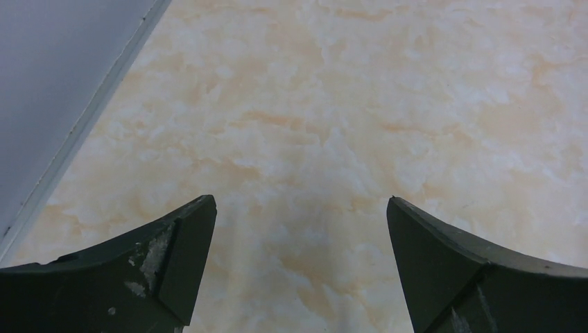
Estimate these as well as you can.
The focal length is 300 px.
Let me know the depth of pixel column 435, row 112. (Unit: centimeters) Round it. roughly 25 cm
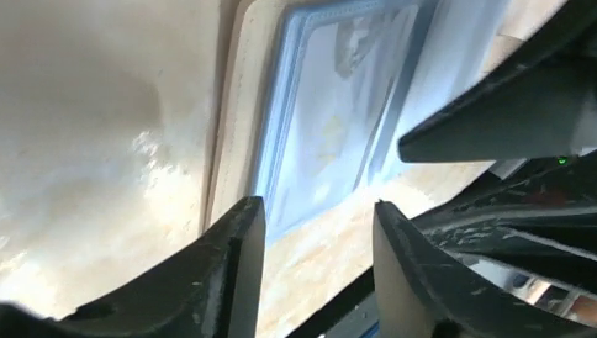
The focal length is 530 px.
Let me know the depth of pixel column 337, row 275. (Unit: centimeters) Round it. roughly 30 cm
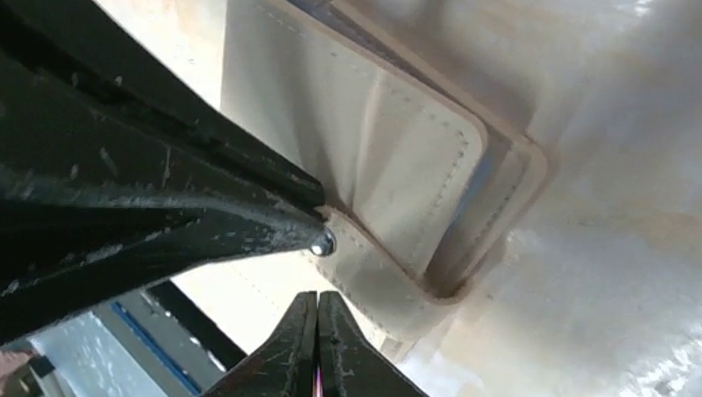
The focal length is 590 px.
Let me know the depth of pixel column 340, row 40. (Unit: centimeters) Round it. roughly 12 cm
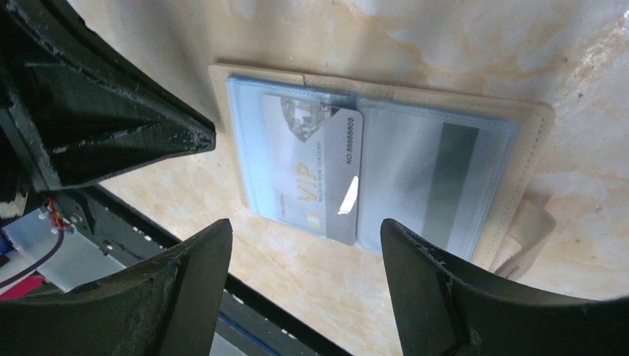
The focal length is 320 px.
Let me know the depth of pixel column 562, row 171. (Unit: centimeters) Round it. roughly 12 cm
